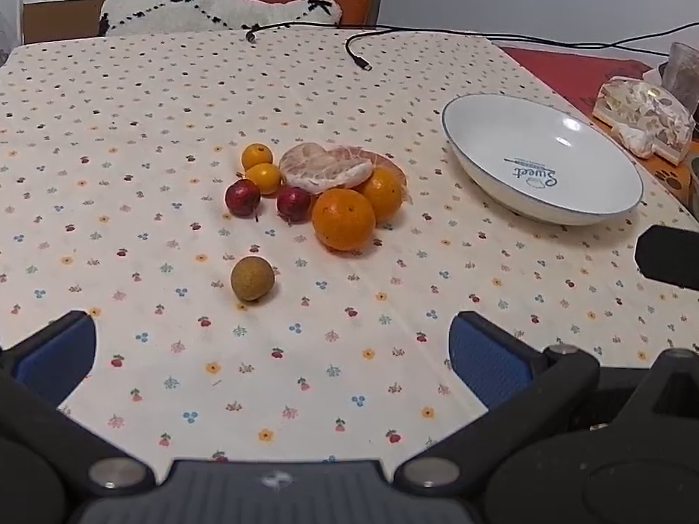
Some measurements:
Pushing the brownish round fruit @ (x=252, y=277) to the empty white plate @ (x=544, y=157) moves it, in depth from the camera, farther
direction to move the brownish round fruit @ (x=252, y=277) to reach the empty white plate @ (x=544, y=157), left or right: right
Vertical direction in the photo, the brownish round fruit @ (x=252, y=277) to the empty white plate @ (x=544, y=157): up.
